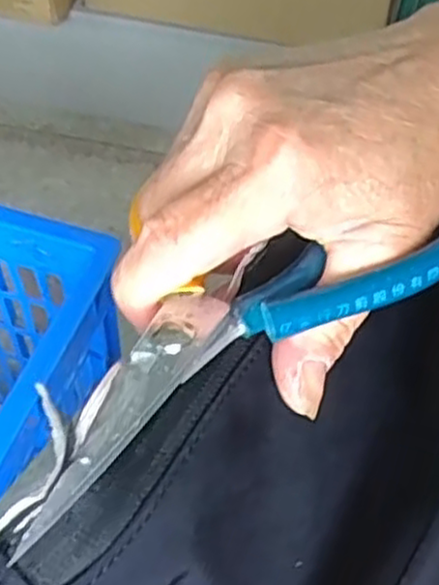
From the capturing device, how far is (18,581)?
0.510 ft

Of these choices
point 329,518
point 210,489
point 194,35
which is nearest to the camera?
point 210,489

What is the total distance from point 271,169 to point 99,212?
3.960 feet

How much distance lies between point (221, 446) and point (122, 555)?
0.133 ft

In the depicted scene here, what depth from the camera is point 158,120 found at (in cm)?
153.0

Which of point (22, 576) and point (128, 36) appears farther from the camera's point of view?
point (128, 36)

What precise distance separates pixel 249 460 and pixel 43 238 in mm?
568

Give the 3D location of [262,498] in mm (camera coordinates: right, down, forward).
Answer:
(13, 61, 214)

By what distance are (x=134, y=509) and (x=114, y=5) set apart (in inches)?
52.62

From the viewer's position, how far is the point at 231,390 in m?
0.202

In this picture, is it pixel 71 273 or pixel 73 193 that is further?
pixel 73 193

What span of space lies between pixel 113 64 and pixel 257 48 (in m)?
0.282

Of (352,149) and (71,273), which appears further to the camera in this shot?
(71,273)

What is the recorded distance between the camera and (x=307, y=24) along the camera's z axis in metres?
1.277

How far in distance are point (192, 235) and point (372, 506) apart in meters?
0.145

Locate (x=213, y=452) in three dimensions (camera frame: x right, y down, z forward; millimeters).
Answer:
(-2, 42, 192)

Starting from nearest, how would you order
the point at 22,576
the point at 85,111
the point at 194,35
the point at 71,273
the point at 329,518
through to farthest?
the point at 22,576
the point at 329,518
the point at 71,273
the point at 194,35
the point at 85,111

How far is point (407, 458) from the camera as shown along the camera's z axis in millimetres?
286

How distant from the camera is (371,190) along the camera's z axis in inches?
7.82

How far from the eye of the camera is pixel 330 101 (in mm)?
201

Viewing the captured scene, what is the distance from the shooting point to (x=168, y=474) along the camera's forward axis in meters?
0.181

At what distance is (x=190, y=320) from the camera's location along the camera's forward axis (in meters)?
0.197

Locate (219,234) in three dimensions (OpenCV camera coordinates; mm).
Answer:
(0, -15, 195)
